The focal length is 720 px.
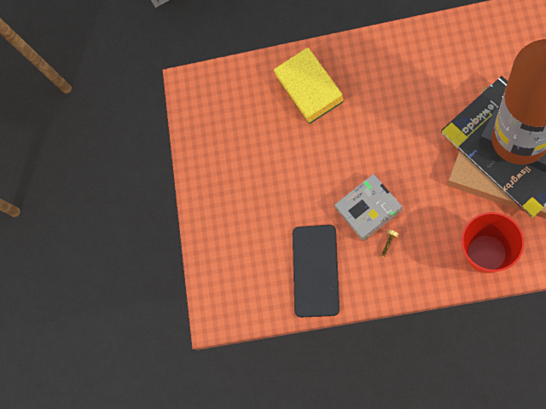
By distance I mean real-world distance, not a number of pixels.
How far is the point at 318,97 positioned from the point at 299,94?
0.115ft

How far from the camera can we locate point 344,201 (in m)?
1.17

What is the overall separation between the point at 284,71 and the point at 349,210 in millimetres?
278

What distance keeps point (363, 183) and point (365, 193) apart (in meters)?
0.02

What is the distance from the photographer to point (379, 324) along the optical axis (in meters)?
1.74

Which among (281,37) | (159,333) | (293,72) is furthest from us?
(281,37)

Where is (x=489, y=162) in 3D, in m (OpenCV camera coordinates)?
(0.345, -0.067, 1.133)

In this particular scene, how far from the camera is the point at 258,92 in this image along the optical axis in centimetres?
128.6

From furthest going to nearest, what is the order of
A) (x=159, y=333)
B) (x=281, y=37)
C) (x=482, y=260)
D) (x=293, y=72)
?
(x=281, y=37)
(x=159, y=333)
(x=293, y=72)
(x=482, y=260)

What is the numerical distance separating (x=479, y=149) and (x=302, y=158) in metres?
0.30

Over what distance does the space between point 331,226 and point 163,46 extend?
1078 mm

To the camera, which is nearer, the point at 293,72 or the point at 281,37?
the point at 293,72

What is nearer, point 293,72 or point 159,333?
point 293,72

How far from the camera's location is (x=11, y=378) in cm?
186.6

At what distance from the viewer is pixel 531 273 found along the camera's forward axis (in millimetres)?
1116

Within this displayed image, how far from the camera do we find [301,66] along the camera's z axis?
49.17 inches

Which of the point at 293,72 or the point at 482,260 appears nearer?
the point at 482,260

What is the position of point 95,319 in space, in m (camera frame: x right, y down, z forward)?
(-0.459, 0.299, 1.869)

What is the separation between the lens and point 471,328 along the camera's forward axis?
5.563 ft

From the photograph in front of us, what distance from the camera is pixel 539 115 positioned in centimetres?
90.8

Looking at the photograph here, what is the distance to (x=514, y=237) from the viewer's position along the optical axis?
1079 mm

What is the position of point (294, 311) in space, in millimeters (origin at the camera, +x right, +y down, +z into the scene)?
(35, 173, 1160)

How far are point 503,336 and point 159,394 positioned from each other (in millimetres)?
849
